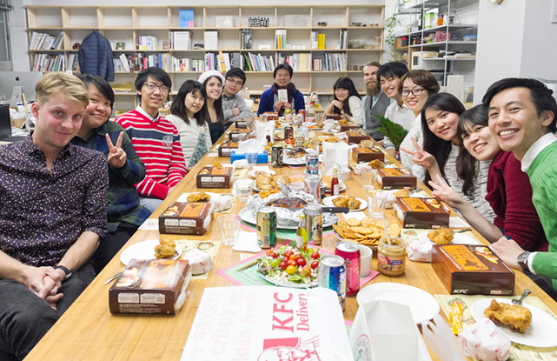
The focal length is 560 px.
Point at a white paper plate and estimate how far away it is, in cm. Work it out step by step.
Pixel: (401, 297)
Endpoints: (360, 290), (440, 309)
Size in the image = √((440 − 360)² + (309 − 290)²) = 82 px
Real size ≈ 19.5 cm
Depth = focal length × real size / size in the image = 560 × 19.5 / 82 = 133.2 cm
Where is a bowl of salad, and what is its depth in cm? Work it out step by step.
Pixel: (290, 266)
Endpoints: (257, 265), (318, 267)
Size in the image = √((318 − 257)² + (267 − 265)²) = 61 px
Real size ≈ 15.3 cm
Depth = focal length × real size / size in the image = 560 × 15.3 / 61 = 140.5 cm
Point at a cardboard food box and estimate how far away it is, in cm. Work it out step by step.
Pixel: (150, 287)
Endpoints: (109, 298), (190, 276)
Size in the image = √((190 − 109)² + (298 − 276)²) = 84 px
Real size ≈ 19.2 cm
Depth = focal length × real size / size in the image = 560 × 19.2 / 84 = 128.0 cm
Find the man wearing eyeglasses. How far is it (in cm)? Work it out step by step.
Pixel: (154, 138)
Endpoints: (147, 69), (159, 204)
Size in the image = √((159 − 147)² + (204 − 69)²) = 136 px
Real size ≈ 66.4 cm
Depth = focal length × real size / size in the image = 560 × 66.4 / 136 = 273.4 cm
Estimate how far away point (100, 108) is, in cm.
218.1
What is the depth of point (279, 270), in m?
1.43
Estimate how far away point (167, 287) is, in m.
1.26
